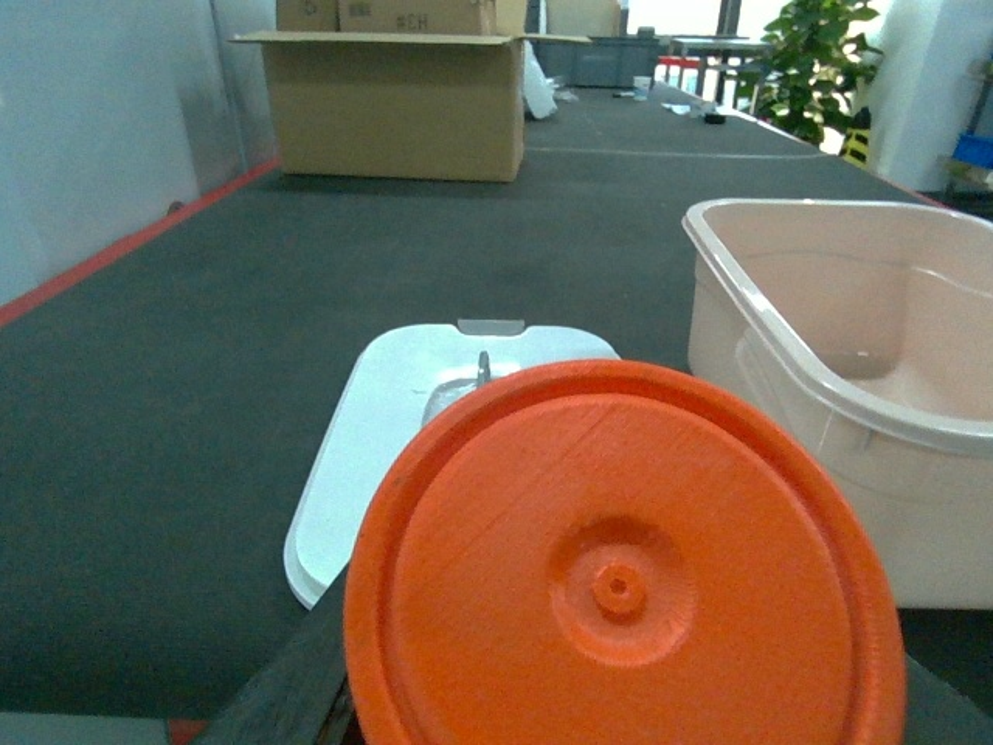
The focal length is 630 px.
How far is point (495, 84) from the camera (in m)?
1.110
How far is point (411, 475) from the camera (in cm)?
6.5
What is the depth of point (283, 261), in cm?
82.2
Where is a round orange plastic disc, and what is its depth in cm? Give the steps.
Position in the image: (605, 557)
Endpoints: (354, 553), (872, 553)
Apparent size = 872 - 354 = 518 px
Real size ≈ 5.3 cm
Depth = focal length * real size / apparent size = 630 * 5.3 / 518 = 6.4 cm
